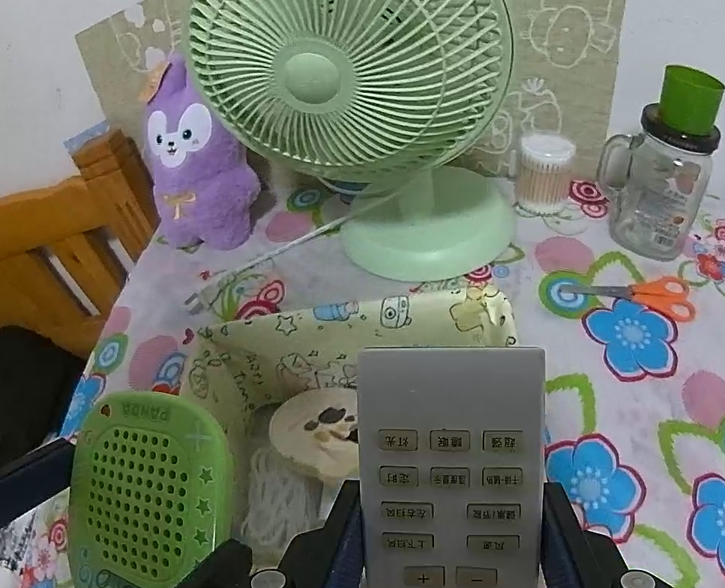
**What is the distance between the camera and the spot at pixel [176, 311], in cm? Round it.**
46 cm.

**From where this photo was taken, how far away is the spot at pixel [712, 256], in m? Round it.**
0.38 m.

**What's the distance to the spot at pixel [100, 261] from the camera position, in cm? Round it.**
65 cm.

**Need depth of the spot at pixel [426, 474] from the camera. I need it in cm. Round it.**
10 cm.

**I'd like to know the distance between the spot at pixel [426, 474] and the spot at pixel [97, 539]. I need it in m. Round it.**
0.12 m.

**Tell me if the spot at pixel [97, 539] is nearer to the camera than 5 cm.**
Nope.

